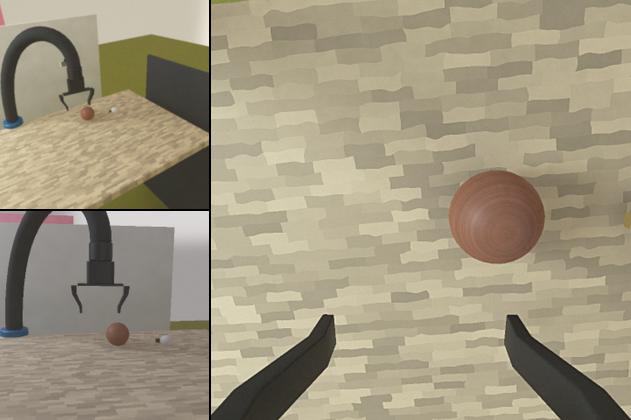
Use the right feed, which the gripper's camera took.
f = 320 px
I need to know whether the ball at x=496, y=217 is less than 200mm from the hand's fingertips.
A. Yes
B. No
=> A. Yes
